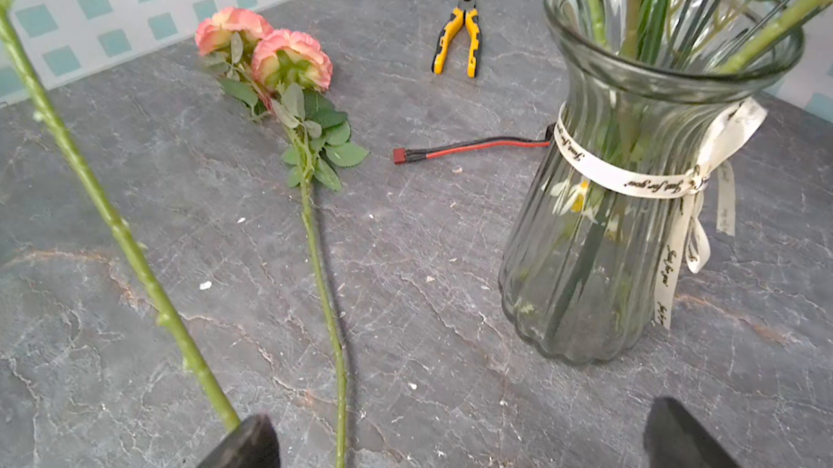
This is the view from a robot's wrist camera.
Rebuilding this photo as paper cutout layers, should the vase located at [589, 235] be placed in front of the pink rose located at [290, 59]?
yes
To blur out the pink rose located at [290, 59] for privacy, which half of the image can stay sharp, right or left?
right
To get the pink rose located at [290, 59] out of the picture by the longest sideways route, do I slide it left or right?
right
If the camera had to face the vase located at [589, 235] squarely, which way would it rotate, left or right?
right
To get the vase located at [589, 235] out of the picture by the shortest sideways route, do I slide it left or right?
right
